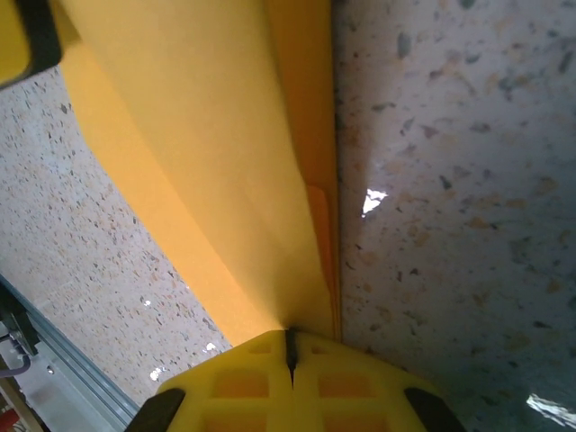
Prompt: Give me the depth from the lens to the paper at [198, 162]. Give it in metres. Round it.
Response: About 0.08 metres.

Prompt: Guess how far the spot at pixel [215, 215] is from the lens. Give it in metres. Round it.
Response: The camera is 0.09 metres from the spot at pixel [215, 215].

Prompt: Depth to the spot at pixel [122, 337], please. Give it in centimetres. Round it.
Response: 18 centimetres.

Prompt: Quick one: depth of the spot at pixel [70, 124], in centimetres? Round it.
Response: Close to 12 centimetres.

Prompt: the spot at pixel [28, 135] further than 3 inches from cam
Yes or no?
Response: yes

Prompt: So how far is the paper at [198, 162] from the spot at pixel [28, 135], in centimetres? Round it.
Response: About 11 centimetres, straight-line.

